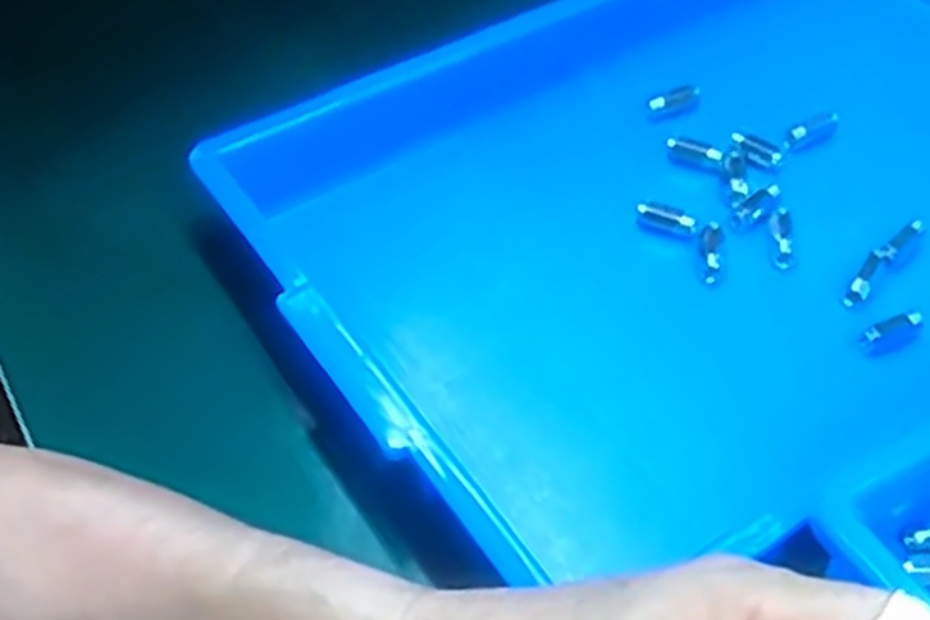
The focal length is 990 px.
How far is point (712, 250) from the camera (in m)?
0.43
